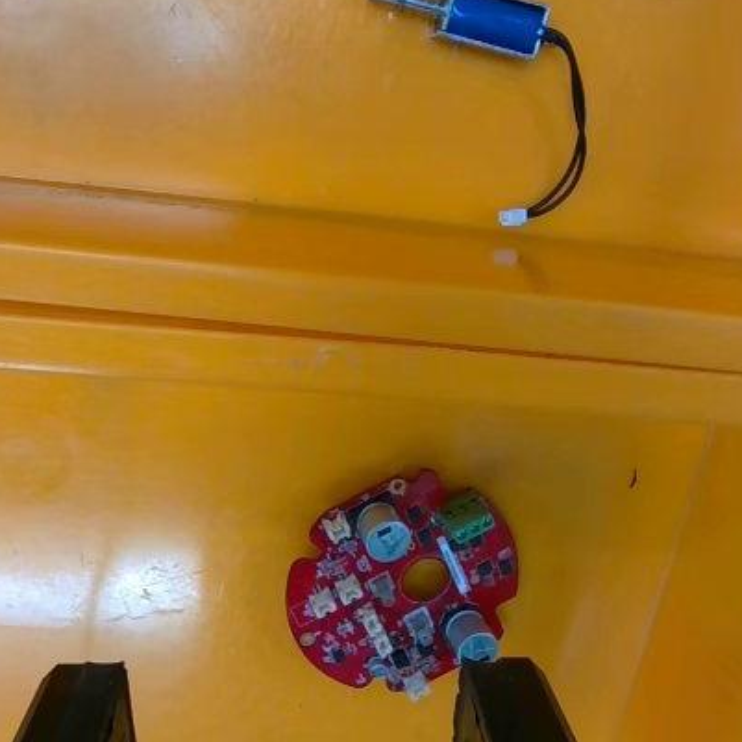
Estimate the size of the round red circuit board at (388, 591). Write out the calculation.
True span ≈ 9.1 cm
Edges: (306, 654), (495, 511)
Span in the image = √((495 - 306)² + (654 - 511)²) = 237 px
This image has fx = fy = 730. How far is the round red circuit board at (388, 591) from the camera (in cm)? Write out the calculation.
Distance from the camera = focal length × true span / span in the image = 730 × 9.1 / 237 = 28.0 cm
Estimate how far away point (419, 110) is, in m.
0.228
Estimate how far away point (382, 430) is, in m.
0.263
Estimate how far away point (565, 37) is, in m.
0.214
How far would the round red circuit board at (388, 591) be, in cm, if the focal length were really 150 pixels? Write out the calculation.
Distance from the camera = focal length × true span / span in the image = 150 × 9.1 / 237 = 5.8 cm
